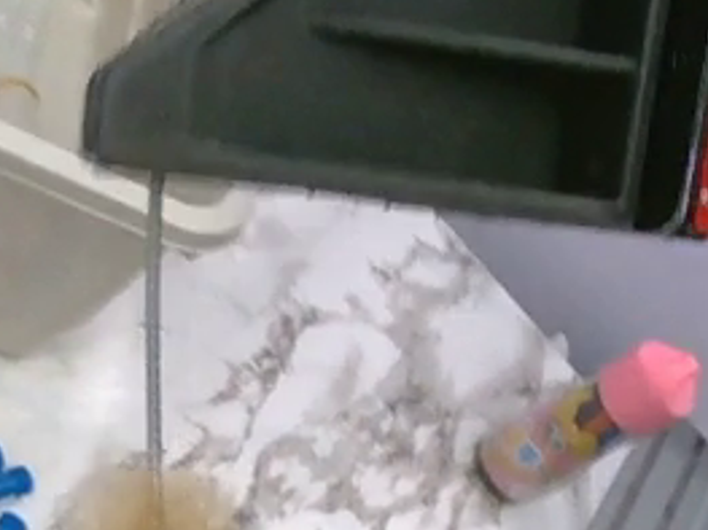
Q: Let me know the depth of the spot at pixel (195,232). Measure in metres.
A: 0.405 metres
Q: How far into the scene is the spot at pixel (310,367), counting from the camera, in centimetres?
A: 61.3 centimetres
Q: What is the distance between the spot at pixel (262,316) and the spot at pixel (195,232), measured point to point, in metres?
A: 0.210 metres
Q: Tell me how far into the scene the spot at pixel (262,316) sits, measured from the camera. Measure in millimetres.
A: 611 millimetres
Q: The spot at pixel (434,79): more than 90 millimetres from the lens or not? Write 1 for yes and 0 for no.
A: 1
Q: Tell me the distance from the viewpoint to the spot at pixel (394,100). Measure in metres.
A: 0.178 metres
